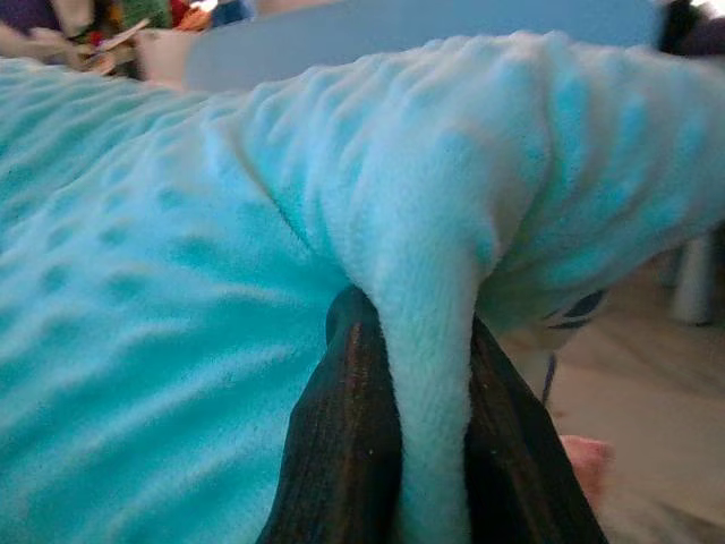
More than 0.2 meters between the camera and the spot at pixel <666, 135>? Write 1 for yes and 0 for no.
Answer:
0
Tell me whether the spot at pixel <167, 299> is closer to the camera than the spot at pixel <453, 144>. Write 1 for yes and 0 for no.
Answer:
0
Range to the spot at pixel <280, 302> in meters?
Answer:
About 0.101 meters
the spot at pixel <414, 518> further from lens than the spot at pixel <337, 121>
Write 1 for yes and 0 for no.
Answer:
0
